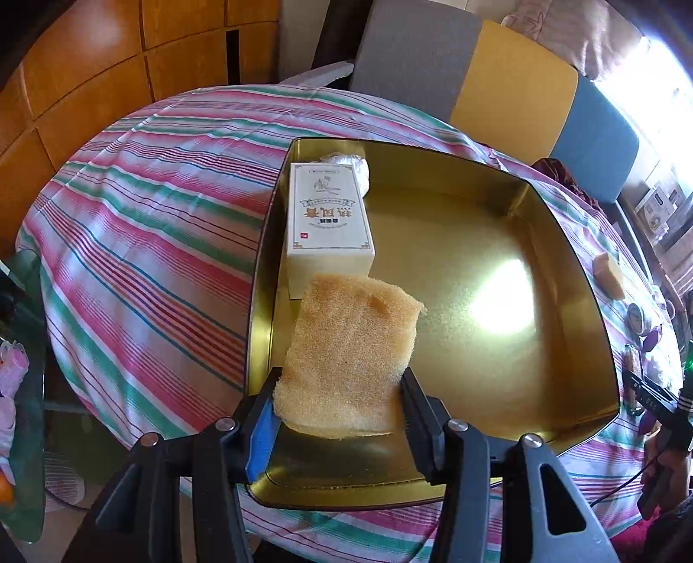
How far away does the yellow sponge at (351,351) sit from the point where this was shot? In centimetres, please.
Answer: about 10.9 centimetres
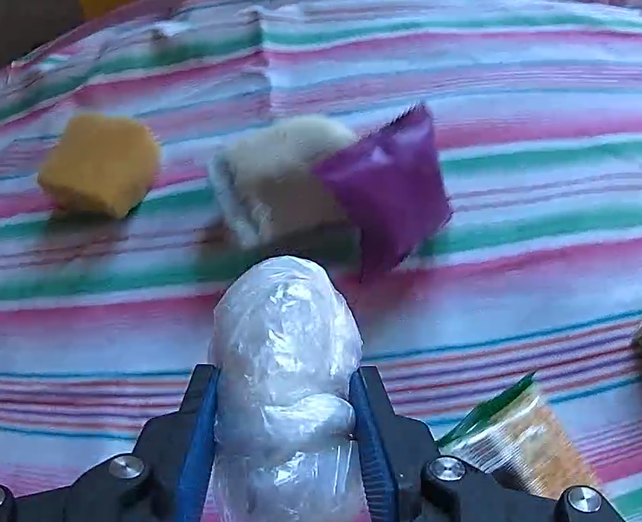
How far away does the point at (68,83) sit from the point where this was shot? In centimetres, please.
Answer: about 30.8 centimetres
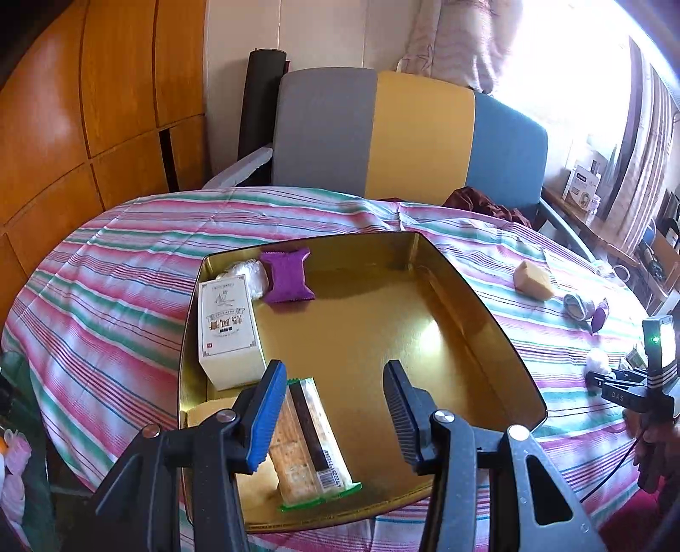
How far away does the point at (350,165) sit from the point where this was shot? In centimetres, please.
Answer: about 88.1 centimetres
